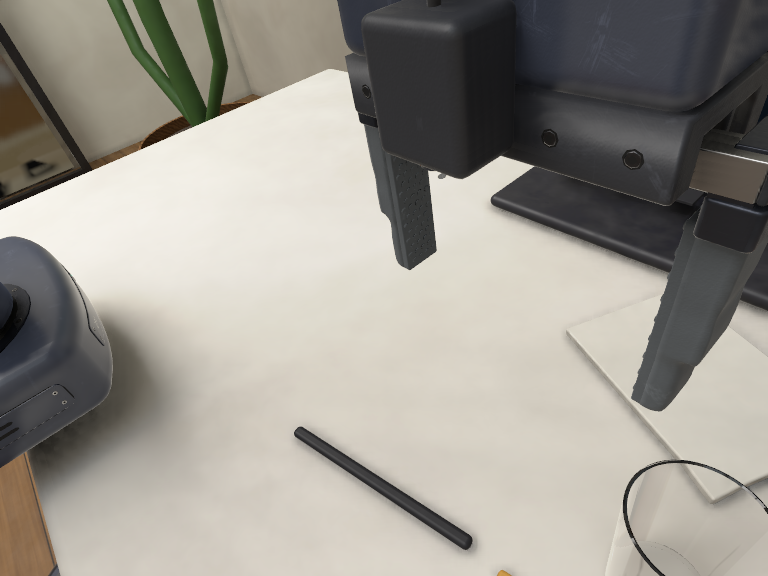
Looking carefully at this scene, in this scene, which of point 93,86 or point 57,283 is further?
point 93,86

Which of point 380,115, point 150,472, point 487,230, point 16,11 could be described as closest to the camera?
point 380,115

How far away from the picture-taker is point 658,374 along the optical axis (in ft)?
0.484

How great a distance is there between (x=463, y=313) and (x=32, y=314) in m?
0.414

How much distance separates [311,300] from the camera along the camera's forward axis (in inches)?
22.54

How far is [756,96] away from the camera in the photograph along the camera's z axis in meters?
0.111

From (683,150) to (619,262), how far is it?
0.485m

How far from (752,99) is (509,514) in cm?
32.3

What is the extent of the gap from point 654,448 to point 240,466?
1.132 ft

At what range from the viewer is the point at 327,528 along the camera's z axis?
368 millimetres

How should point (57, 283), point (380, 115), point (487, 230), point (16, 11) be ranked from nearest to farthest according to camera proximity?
point (380, 115), point (57, 283), point (487, 230), point (16, 11)

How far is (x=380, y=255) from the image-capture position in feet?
2.023

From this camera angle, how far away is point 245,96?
3604 mm

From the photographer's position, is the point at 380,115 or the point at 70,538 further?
the point at 70,538

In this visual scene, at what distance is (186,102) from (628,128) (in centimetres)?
167.5

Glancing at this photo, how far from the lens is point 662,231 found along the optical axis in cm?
53.4

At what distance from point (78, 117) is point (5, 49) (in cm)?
54.5

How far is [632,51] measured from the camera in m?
0.091

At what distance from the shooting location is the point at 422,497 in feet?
1.226

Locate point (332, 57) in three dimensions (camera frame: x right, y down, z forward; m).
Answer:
(-0.285, -1.275, 2.619)

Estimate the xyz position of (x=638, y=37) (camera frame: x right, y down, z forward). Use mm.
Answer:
(48, -47, 88)

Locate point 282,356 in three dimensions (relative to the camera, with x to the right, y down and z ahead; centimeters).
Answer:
(-11.0, 7.4, 51.2)

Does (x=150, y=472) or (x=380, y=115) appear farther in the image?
(x=150, y=472)
